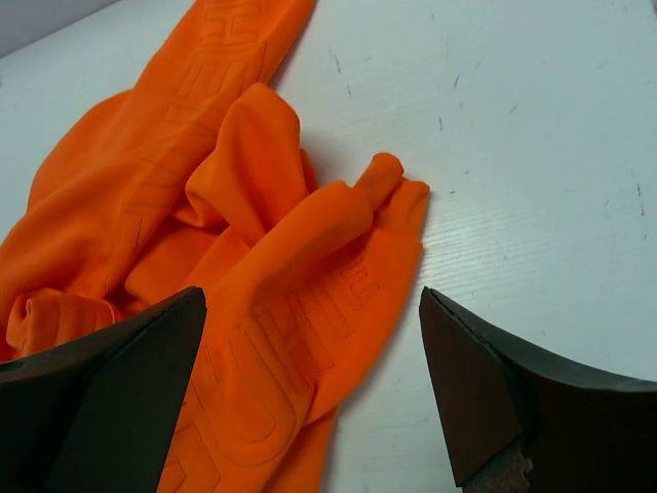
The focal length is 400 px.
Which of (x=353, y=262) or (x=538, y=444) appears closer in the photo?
(x=538, y=444)

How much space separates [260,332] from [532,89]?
1.031 feet

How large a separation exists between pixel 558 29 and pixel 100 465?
0.446 metres

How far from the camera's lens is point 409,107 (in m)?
0.390

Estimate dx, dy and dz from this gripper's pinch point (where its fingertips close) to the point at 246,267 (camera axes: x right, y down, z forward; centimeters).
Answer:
(-5.8, -0.5, 16.4)

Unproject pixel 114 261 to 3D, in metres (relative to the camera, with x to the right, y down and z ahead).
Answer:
(-0.218, 0.009, 0.406)

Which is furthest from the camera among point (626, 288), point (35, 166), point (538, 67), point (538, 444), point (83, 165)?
point (35, 166)

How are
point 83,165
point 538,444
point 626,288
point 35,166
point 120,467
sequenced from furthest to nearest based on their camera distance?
point 35,166 > point 83,165 > point 626,288 > point 120,467 > point 538,444

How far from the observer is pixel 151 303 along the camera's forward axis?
405mm

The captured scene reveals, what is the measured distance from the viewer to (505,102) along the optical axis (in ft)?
1.179

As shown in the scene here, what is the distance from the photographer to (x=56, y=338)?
1.124 ft

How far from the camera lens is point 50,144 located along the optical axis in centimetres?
56.1

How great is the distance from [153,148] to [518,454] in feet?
1.384

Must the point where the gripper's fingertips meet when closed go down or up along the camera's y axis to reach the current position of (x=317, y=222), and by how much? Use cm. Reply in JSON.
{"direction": "up", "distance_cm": 4.0}

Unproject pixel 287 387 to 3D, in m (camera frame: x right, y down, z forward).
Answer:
(-0.032, 0.106, 0.315)

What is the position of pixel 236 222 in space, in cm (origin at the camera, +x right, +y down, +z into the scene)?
(-8.1, -2.7, 35.4)

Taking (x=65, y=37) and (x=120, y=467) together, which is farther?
(x=65, y=37)

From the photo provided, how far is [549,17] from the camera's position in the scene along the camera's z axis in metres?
0.361

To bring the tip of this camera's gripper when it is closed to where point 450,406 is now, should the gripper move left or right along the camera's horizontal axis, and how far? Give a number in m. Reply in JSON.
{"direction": "right", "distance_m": 0.041}

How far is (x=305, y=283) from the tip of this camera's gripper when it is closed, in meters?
0.201

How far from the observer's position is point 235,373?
30.8 cm

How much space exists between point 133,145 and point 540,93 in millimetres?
401

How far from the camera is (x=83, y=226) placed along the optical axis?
1.374ft

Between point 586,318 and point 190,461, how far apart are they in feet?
1.059

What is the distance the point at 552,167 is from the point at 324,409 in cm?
27.6

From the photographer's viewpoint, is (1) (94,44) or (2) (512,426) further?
(1) (94,44)

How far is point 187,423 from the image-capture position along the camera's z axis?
0.310 m
